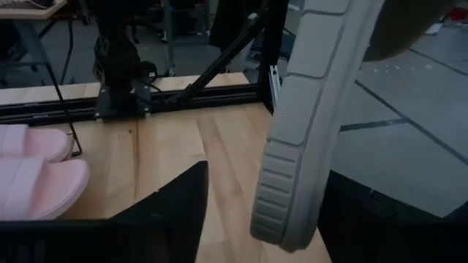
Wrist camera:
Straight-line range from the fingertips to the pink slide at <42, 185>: 351 millimetres.
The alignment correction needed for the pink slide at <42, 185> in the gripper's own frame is 276 millimetres left and 122 millimetres down.
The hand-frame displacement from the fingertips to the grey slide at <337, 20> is 19 millimetres right, 63 millimetres up and 24 millimetres back.
